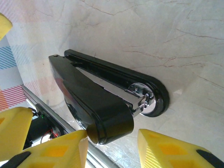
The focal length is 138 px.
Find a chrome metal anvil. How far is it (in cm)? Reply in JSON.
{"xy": [145, 101], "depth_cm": 11.6}
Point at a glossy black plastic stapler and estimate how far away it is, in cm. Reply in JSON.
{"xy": [95, 105], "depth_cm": 8.6}
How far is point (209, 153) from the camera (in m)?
0.059
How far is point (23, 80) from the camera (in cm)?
53.8
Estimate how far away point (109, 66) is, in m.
0.140
